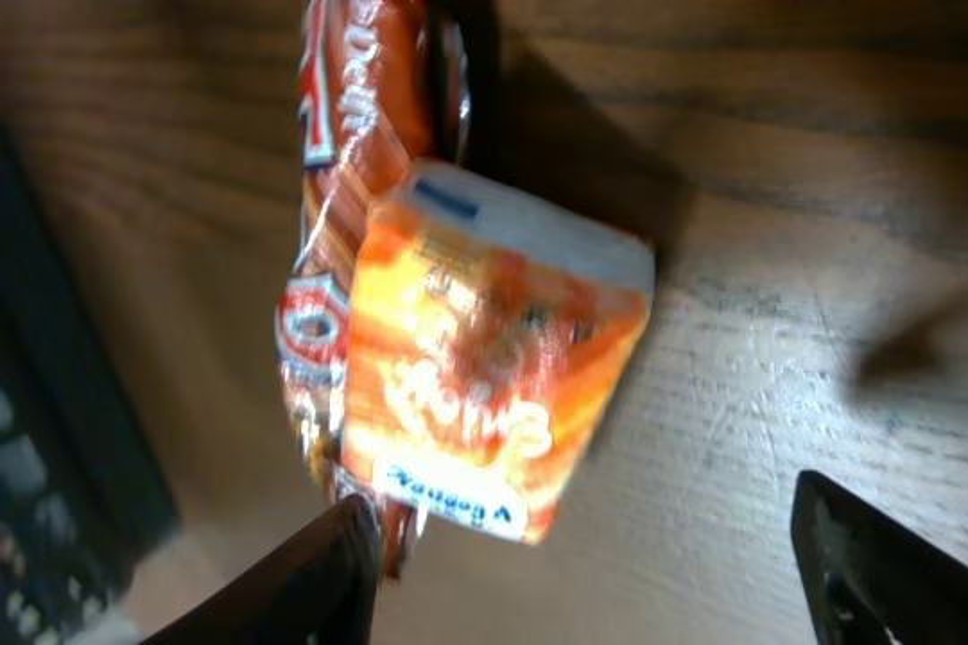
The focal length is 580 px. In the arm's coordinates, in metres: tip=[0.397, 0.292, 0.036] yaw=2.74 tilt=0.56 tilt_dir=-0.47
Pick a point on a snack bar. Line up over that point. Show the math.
Snack bar: at (361, 108)
Spot straight below the gripper: (670, 418)
Gap right in the picture ~ -0.052 m
Gap up in the picture ~ 0.064 m
Picture right, in the arm's axes = (cos(yaw), sin(yaw)) = (cos(2.74), sin(2.74)) = (-0.920, 0.391)
Picture up, in the arm's axes = (-sin(yaw), cos(yaw)) = (-0.391, -0.920)
Move = gap right * picture right + gap up * picture up = -0.052 * (-0.920, 0.391) + 0.064 * (-0.391, -0.920) = (0.023, -0.079) m
Goal = tip + move = (0.397, 0.292) + (0.023, -0.079) = (0.420, 0.213) m
Length of the move = sqrt(0.023**2 + (-0.079)**2) = 0.082 m
Lined up before the move (within 0.02 m)? 0.082 >= 0.02, so no
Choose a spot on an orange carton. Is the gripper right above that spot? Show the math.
Orange carton: at (486, 378)
Spot straight below the gripper: (670, 418)
Gap right in the picture ~ -0.020 m
Gap up in the picture ~ 0.020 m
Picture right, in the arm's axes = (cos(yaw), sin(yaw)) = (cos(2.74), sin(2.74)) = (-0.920, 0.391)
Picture up, in the arm's axes = (-sin(yaw), cos(yaw)) = (-0.391, -0.920)
Move = gap right * picture right + gap up * picture up = -0.020 * (-0.920, 0.391) + 0.020 * (-0.391, -0.920) = (0.011, -0.026) m
Goal = tip + move = (0.397, 0.292) + (0.011, -0.026) = (0.408, 0.266) m
Length of the move = sqrt(0.011**2 + (-0.026)**2) = 0.028 m
Lined up (within 0.02 m)? 0.028 >= 0.02, so no
